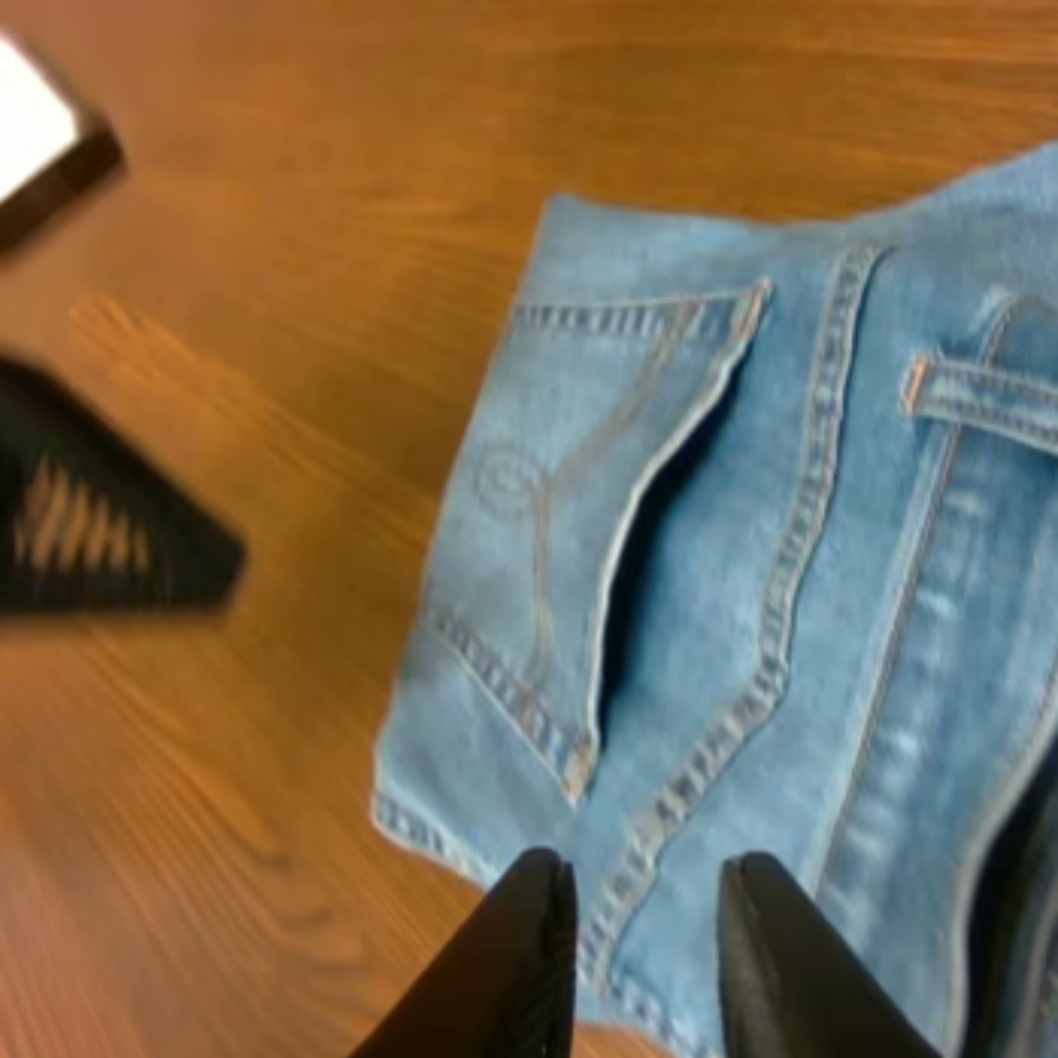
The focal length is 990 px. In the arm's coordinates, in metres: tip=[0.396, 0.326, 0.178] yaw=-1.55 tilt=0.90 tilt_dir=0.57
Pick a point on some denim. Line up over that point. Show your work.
Denim: at (816, 556)
Going straight down, the gripper lands at: (1025, 873)
Offset right in the picture ≈ -0.037 m
Offset up in the picture ≈ 0.074 m
Picture right, in the arm's axes = (cos(yaw), sin(yaw)) = (cos(-1.55), sin(-1.55)) = (0.021, -1.000)
Picture up, in the arm's axes = (-sin(yaw), cos(yaw)) = (1.000, 0.021)
Move = offset right × picture right + offset up × picture up = -0.037 × (0.021, -1.000) + 0.074 × (1.000, 0.021) = (0.073, 0.039) m
Target = tip + move = (0.396, 0.326) + (0.073, 0.039) = (0.469, 0.365) m
Length of the move = √(0.073² + 0.039²) = 0.083 m
Already lined up (within 0.02 m)? 0.083 ≥ 0.02, so no
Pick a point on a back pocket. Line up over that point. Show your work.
Back pocket: at (595, 419)
Going straight down, the gripper lands at: (1025, 873)
Offset right in the picture ≈ -0.110 m
Offset up in the picture ≈ 0.130 m
Picture right, in the arm's axes = (cos(yaw), sin(yaw)) = (cos(-1.55), sin(-1.55)) = (0.021, -1.000)
Picture up, in the arm's axes = (-sin(yaw), cos(yaw)) = (1.000, 0.021)
Move = offset right × picture right + offset up × picture up = -0.110 × (0.021, -1.000) + 0.130 × (1.000, 0.021) = (0.128, 0.113) m
Target = tip + move = (0.396, 0.326) + (0.128, 0.113) = (0.524, 0.439) m
Length of the move = √(0.128² + 0.113²) = 0.171 m
Already lined up (within 0.02 m)? 0.171 ≥ 0.02, so no
